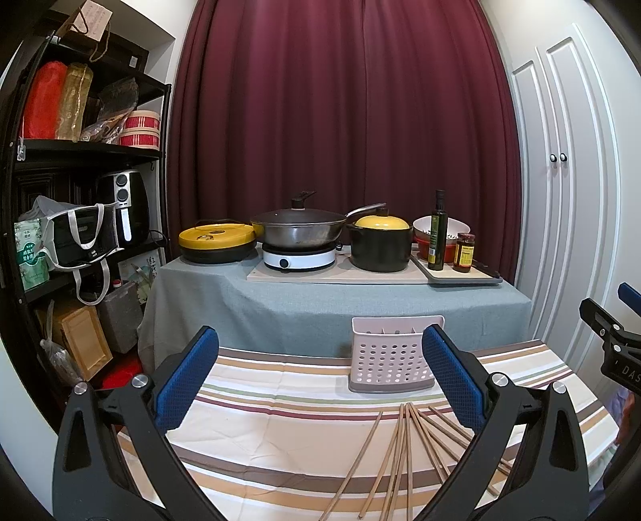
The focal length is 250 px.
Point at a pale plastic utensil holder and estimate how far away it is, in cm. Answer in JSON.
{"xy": [388, 362], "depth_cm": 41.9}
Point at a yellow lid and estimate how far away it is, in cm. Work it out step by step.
Position in the image: (370, 221)
Endpoints: (357, 220), (408, 224)
Apparent size = √((408 - 357)² + (224 - 220)²) = 51 px
Real size ≈ 17.2 cm
Depth = focal length · real size / apparent size = 250 · 17.2 / 51 = 84.3 cm
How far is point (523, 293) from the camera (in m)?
0.94
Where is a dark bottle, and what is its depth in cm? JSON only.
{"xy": [439, 216], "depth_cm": 72.8}
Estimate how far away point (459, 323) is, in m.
0.63
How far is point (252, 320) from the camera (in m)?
0.69
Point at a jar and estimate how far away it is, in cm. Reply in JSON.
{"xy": [464, 252], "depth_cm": 72.6}
